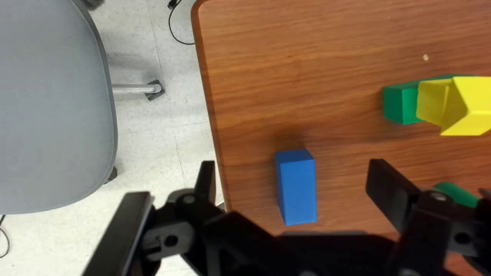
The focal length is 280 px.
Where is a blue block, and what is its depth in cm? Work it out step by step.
Location: (295, 163)
Edge pixels: (294, 150), (300, 223)
Apparent span = √((300 − 294)² + (223 − 150)²) = 73 px
Actual span ≈ 6.6 cm
Depth = focal length × actual span / apparent span = 280 × 6.6 / 73 = 25.3 cm
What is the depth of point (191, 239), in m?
0.12
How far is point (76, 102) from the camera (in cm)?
52.9
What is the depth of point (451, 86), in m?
0.19
